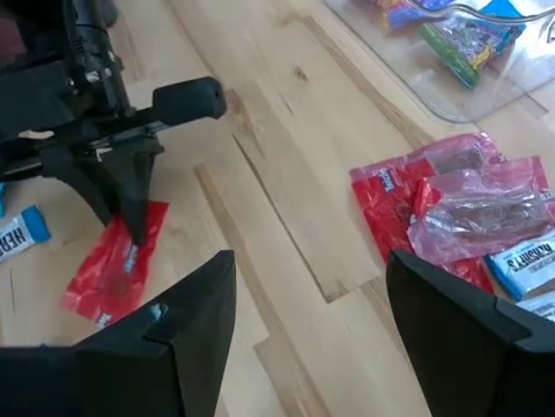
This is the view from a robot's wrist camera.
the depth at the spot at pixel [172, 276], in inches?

~11.0 in

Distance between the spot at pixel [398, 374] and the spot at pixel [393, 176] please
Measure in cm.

~13.7 cm

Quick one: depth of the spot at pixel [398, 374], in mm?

~229 mm

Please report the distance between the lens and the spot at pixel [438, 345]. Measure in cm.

~7.8 cm

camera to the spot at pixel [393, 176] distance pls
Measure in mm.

~282 mm

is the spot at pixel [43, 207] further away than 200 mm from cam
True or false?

true

